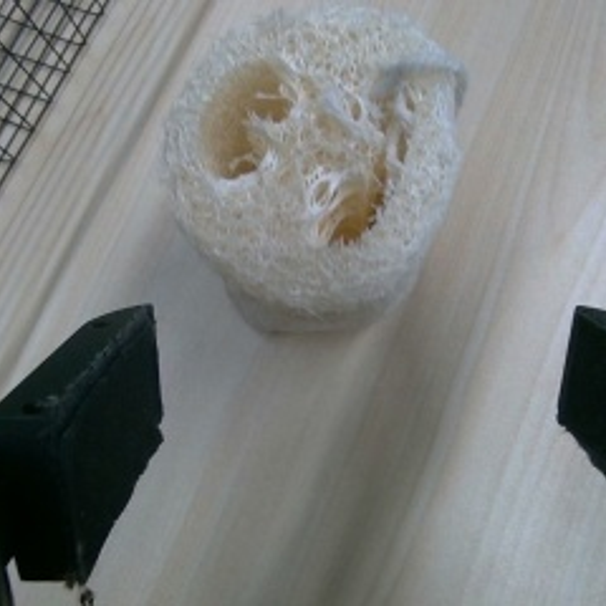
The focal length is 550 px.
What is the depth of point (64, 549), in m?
0.068
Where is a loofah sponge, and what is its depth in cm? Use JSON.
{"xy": [311, 147], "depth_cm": 10.8}
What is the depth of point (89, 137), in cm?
19.8
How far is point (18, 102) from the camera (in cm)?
20.4
